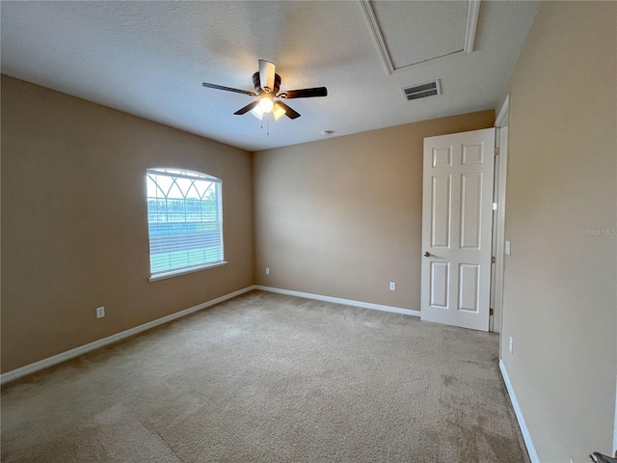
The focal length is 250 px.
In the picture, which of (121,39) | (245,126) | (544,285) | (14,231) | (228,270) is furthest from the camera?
(228,270)

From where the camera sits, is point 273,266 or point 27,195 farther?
point 273,266

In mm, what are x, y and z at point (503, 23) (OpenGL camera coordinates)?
(1285, 1368, -1630)

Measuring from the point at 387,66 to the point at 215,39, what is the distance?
4.43ft

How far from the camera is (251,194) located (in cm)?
490

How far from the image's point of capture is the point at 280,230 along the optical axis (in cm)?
471

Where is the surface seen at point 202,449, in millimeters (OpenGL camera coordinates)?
(-657, -1352, -1540)

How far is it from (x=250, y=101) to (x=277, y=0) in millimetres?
1368

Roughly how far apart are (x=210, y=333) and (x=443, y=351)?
8.87 ft

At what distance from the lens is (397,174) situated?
3.58 meters

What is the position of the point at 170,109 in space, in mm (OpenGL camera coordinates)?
(-1631, 1437, -2918)

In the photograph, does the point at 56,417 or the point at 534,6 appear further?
the point at 56,417

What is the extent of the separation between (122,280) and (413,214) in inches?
152

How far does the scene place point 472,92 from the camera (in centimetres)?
256

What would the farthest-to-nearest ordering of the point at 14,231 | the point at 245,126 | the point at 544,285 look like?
the point at 245,126 > the point at 14,231 > the point at 544,285

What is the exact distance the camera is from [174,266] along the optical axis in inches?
144

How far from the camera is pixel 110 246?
2906 millimetres

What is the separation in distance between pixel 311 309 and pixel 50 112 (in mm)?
3819

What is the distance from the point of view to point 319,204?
426 cm

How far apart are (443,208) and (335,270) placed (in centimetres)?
188

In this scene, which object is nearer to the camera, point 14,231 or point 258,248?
point 14,231

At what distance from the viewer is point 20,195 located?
225 cm

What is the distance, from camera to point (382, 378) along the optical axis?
2.21 meters
